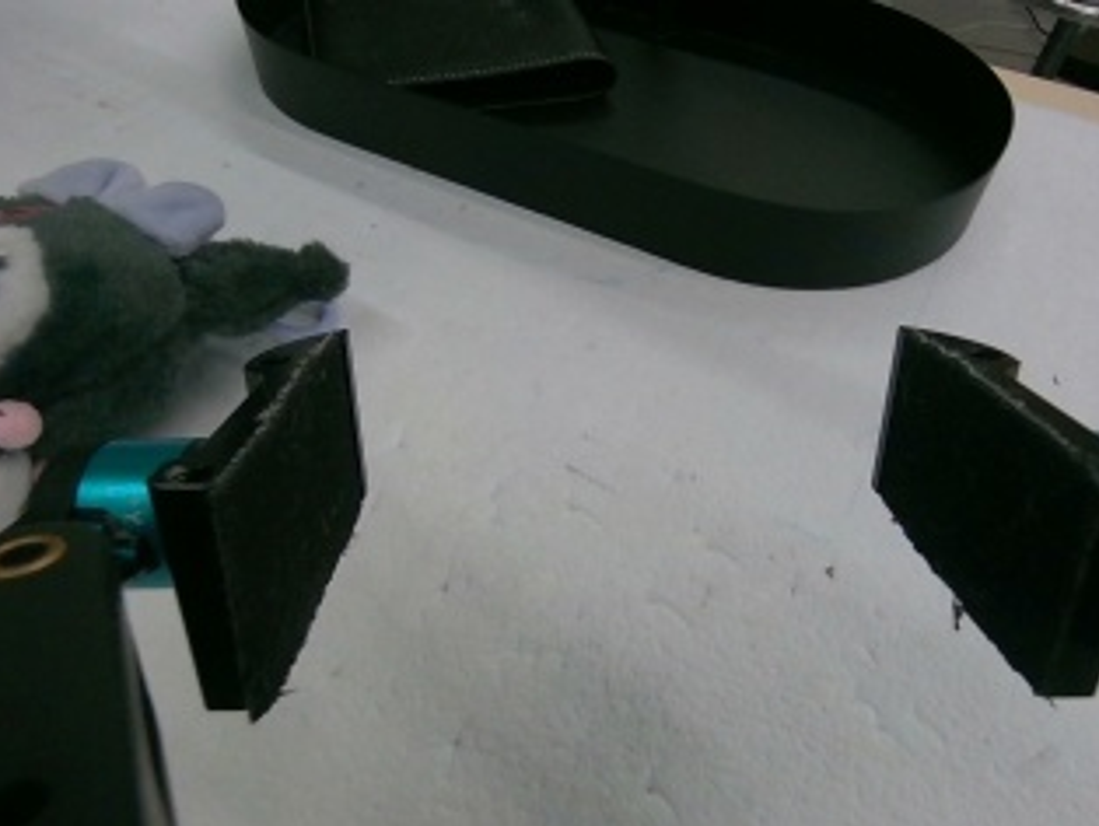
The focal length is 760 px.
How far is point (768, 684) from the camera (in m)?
0.16
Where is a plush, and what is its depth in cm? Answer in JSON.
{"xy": [26, 323], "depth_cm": 14.6}
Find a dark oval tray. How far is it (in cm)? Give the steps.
Position in the image: (785, 152)
Opposite edges: (348, 143), (1006, 143)
Apparent size = 1006 − 348 = 658 px
Actual size ≈ 22.6 cm
Depth = focal length × actual size / apparent size = 760 × 22.6 / 658 = 26.1 cm
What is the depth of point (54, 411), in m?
0.16
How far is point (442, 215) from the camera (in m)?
0.25
